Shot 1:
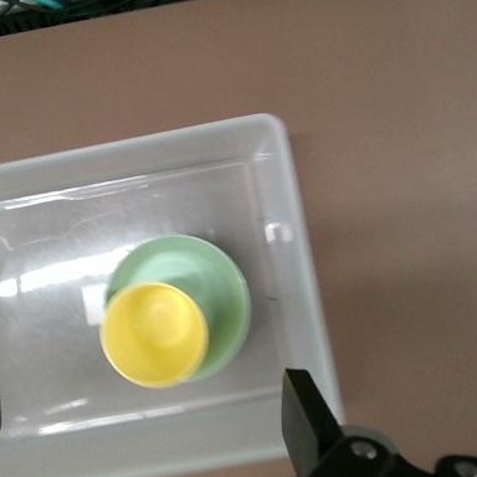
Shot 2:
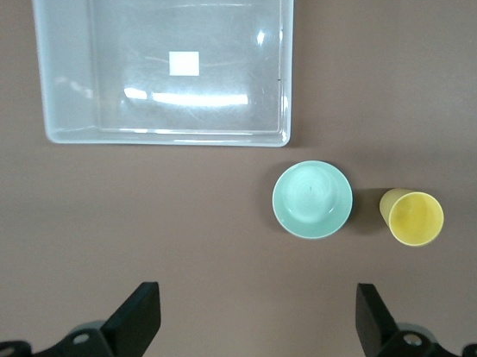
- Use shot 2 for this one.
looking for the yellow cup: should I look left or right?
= right
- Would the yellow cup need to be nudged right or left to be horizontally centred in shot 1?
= right
